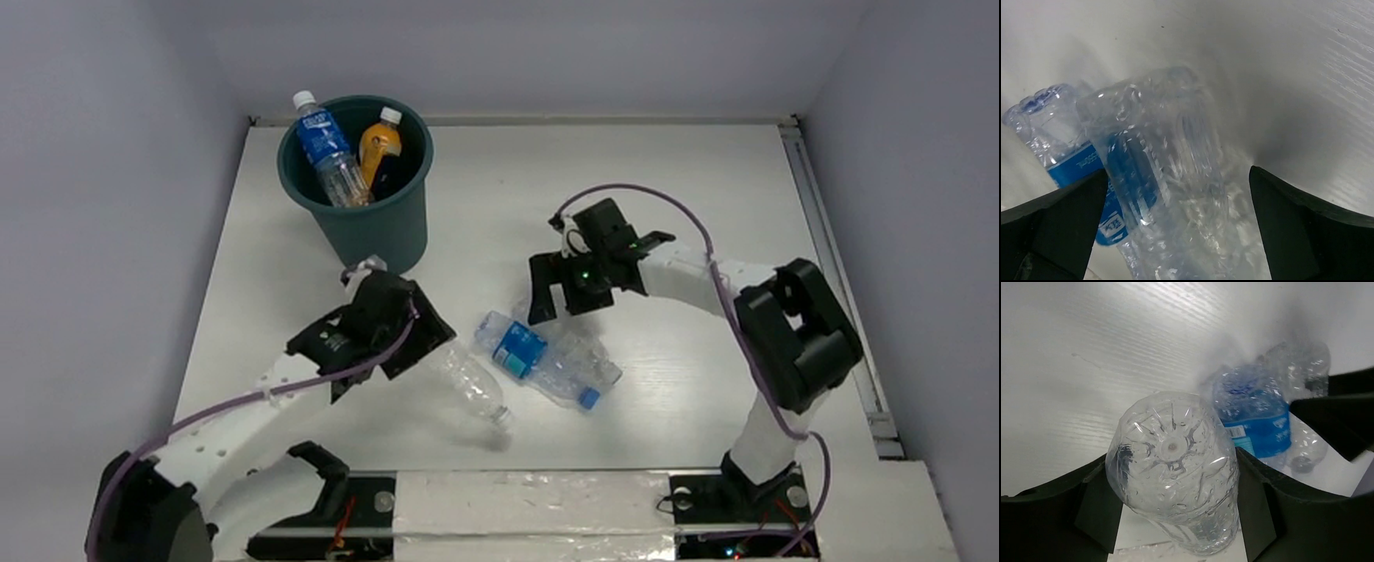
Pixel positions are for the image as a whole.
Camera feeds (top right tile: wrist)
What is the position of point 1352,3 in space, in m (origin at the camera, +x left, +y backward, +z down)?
(-0.072, -0.107, -0.060)

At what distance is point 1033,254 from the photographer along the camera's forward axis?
7.7 centimetres

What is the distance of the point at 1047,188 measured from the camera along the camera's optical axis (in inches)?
11.61

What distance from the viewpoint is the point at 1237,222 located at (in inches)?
7.16

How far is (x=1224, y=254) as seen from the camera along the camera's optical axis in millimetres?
192

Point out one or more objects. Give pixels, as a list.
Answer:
- clear bottle (1164, 170)

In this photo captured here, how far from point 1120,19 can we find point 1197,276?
0.199 m

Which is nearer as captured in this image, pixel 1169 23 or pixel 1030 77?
pixel 1169 23

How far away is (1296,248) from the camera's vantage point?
8.6cm

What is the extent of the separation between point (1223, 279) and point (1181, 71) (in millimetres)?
165

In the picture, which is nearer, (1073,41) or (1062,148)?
(1062,148)

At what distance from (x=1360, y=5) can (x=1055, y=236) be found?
0.508 feet

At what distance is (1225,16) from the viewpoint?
0.132m

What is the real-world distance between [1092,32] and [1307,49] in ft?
0.460

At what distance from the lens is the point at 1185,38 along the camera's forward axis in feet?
0.480

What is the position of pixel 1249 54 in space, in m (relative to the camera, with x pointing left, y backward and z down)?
(-0.033, -0.134, -0.046)

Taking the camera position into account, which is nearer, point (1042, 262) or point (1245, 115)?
point (1042, 262)

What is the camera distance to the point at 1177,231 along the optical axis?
18.7 centimetres
